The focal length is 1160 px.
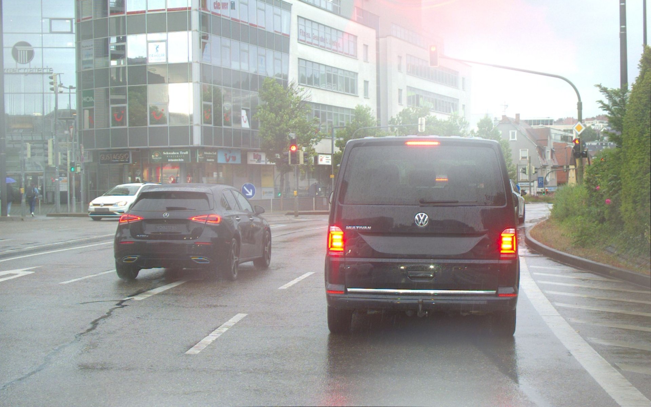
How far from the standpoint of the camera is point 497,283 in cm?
1059

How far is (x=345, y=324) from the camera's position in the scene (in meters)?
10.7

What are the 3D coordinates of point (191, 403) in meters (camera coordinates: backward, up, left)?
(-8.16, -1.42, 0.93)

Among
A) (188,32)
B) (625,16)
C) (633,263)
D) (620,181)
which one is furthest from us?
(188,32)

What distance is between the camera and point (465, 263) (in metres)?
10.6

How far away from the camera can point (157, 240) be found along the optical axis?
54.6 ft

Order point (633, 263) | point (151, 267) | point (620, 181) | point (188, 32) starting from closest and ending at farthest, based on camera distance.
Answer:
1. point (151, 267)
2. point (633, 263)
3. point (620, 181)
4. point (188, 32)

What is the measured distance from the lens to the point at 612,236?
23522 mm

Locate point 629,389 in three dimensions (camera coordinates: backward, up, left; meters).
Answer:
(-8.62, -1.40, -2.27)

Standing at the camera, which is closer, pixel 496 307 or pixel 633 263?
pixel 496 307

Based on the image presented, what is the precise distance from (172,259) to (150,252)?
0.34m

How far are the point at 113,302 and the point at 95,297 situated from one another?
74.0 inches

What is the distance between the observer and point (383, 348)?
10.6m

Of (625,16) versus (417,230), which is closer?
(417,230)

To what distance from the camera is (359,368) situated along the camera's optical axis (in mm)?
10596

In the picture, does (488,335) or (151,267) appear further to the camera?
(151,267)

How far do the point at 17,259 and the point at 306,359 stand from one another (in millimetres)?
12275

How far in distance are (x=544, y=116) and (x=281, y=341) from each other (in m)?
3.20

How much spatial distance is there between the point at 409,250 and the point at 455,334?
86 cm

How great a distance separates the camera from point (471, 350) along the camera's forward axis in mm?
10542

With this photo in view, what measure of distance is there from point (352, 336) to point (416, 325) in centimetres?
60

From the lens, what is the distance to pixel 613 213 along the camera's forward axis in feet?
81.7

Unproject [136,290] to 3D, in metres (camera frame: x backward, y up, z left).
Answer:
(-16.11, -1.25, 2.59)
